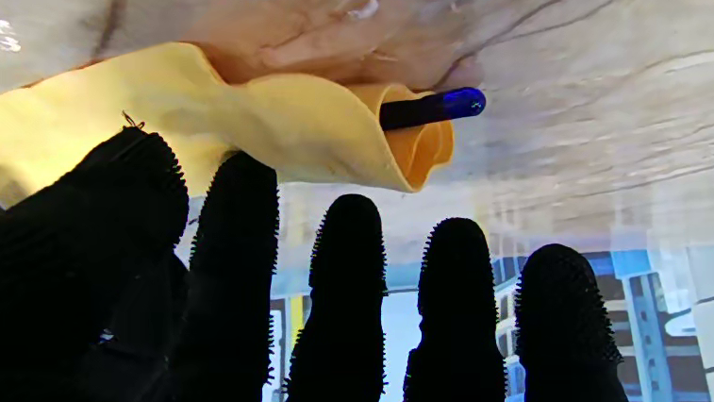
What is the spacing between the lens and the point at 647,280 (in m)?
0.390

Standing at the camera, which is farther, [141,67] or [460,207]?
[460,207]

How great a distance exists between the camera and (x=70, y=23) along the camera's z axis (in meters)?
0.086

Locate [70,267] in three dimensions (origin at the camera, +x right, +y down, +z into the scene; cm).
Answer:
(-3.5, 0.8, 6.1)

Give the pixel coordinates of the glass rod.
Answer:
[431,108]

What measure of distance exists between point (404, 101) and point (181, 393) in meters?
0.075

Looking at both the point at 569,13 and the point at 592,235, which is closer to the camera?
the point at 569,13

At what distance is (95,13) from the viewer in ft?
0.273

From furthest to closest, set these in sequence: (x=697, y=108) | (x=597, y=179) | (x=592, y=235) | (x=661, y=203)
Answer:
1. (x=592, y=235)
2. (x=661, y=203)
3. (x=597, y=179)
4. (x=697, y=108)

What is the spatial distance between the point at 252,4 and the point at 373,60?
0.095 feet

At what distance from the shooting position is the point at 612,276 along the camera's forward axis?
0.404 meters

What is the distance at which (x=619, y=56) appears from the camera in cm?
10.3

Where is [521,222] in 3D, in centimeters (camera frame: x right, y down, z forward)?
(8.9, 1.1, 29.0)

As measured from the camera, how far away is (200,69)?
0.096 meters

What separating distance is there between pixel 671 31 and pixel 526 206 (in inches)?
6.03

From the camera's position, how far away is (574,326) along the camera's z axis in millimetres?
111

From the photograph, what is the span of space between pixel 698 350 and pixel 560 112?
0.314 metres

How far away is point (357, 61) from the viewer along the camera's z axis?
103mm
